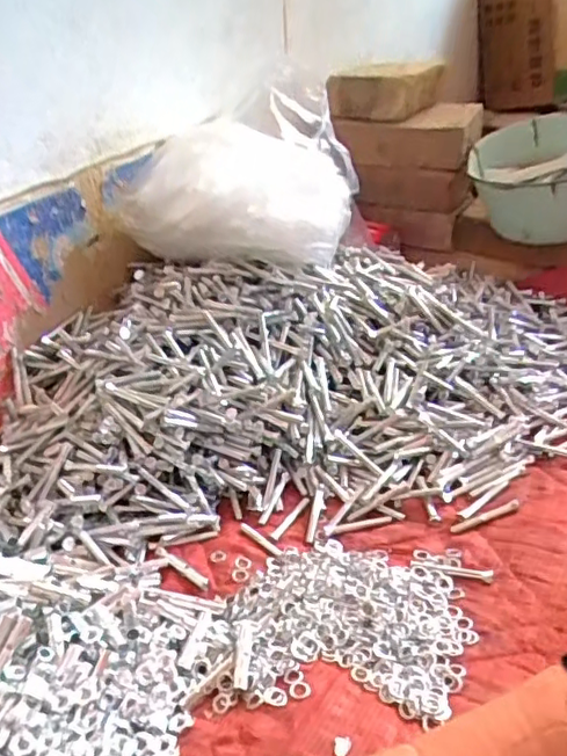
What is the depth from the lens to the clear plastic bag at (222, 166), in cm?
67.7
